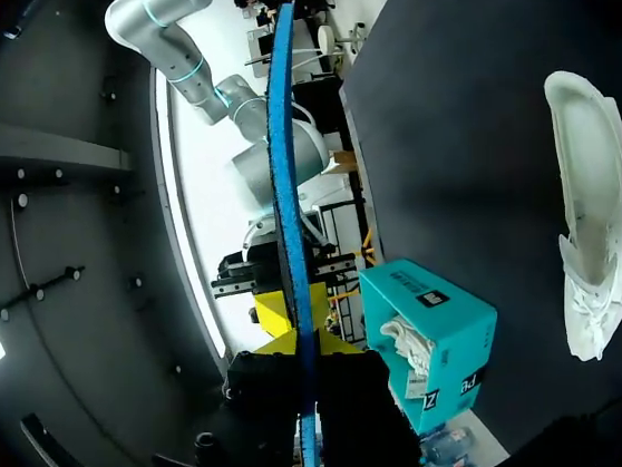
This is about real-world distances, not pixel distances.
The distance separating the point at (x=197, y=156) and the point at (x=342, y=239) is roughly two hundred thirty-eight centimetres.
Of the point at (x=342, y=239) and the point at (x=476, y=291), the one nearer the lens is the point at (x=476, y=291).
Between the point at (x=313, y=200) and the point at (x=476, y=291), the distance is two hundred eighty-six centimetres.
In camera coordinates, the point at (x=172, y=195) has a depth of two hundred sixty-nine centimetres.
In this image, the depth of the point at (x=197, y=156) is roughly two hundred ninety-three centimetres.
